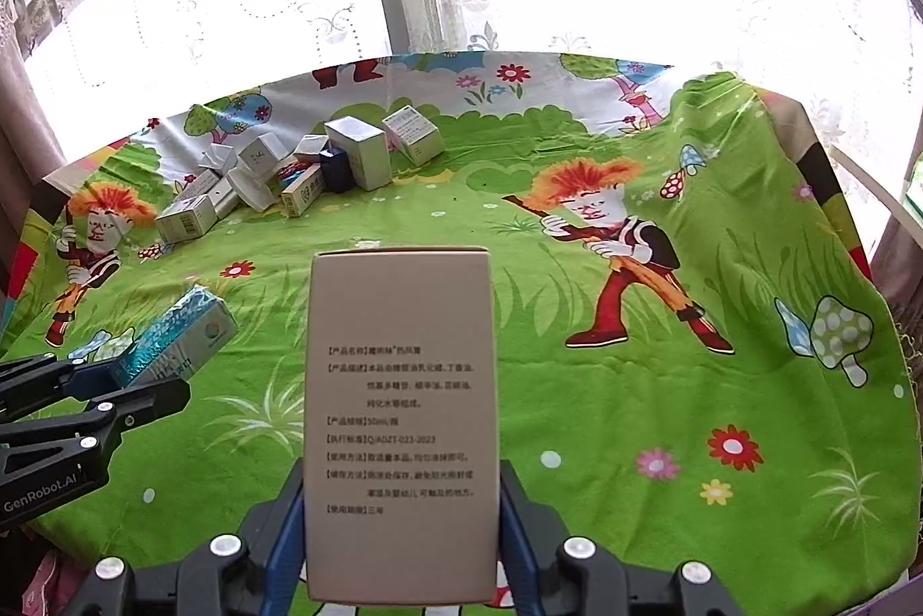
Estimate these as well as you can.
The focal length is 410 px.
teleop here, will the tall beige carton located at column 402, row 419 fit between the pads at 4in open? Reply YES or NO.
YES

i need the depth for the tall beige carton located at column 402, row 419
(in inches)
The tall beige carton located at column 402, row 419 sits about 3.9in away.

